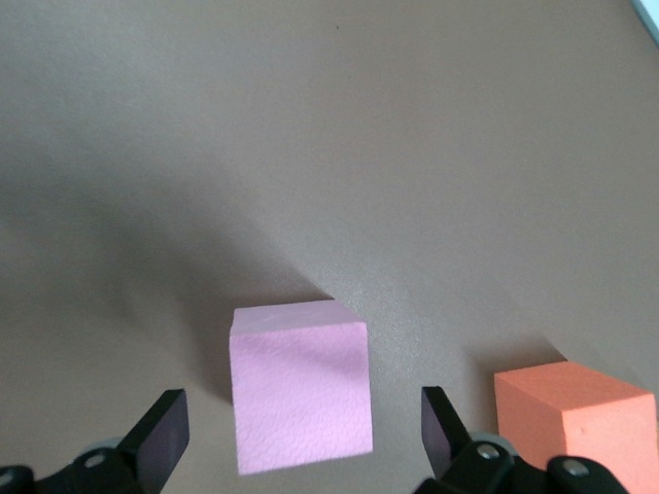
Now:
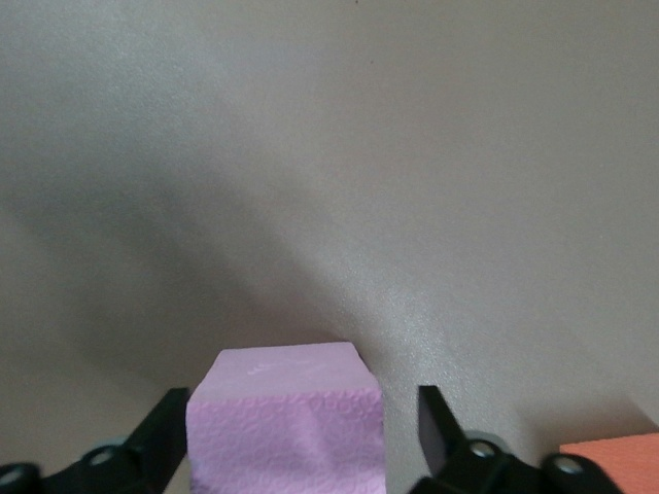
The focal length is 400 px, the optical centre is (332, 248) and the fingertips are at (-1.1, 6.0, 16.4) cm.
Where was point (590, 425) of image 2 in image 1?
[516, 357]
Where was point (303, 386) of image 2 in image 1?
[310, 324]
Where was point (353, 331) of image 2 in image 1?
[338, 291]
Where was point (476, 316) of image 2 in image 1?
[432, 277]
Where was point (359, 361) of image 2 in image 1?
[347, 310]
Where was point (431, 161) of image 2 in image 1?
[397, 156]
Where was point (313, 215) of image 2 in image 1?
[304, 200]
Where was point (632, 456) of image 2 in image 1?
[544, 376]
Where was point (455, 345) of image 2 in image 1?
[416, 300]
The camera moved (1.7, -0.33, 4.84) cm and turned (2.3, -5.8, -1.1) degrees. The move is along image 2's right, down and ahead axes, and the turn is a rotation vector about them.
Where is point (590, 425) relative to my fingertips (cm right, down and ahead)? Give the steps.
Same point in image 1: (516, 357)
Lens distortion: small
Corrected for the turn = (516, 357) rotated by (-2.3, 5.8, 1.1) degrees = (568, 385)
Shift in y = 385 - 425 = -40 px
Pixels from centre = 385 - 248 = 137 px
Depth = (focal length * move down - pixels from centre * move ahead) / shift = (400 * (-0.33) - 137 * 4.84) / (-40) = (-132 - 663.08) / (-40) = -795.08 / (-40) = 19.9 cm
Right of the camera ≈ 13.0 cm
Down from the camera ≈ 8.9 cm
Offset = (right, down, depth) - fingertips = (13.0, 8.9, 19.9) - (-1.1, 6.0, 16.4) = (14.1, 2.9, 3.5) cm
Between the fingers? no
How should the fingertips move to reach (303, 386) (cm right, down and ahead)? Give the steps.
Same point in image 1: (310, 324)
Lens distortion: small
Corrected for the turn = (310, 324) rotated by (-2.3, 5.8, 1.1) degrees = (349, 341)
Shift in x = 349 - 303 = 46 px
Pixels from centre = 349 - 332 = 17 px
Depth = (focal length * move right - pixels from centre * move ahead) / shift = (400 * 1.7 - 17 * 4.84) / 46 = (680 - 82.28) / 46 = 597.72 / 46 = 13.0 cm
Right of the camera = (x - centre x) * depth / focal length = (303 - 332) * 13.0 / 400 = -0.9 cm
Down from the camera = (y - centre y) * depth / focal length = (386 - 248) * 13.0 / 400 = 4.5 cm
Offset = (right, down, depth) - fingertips = (-0.9, 4.5, 13.0) - (-1.1, 6.0, 16.4) = (0.2, -1.5, -3.4) cm
Between the fingers? no
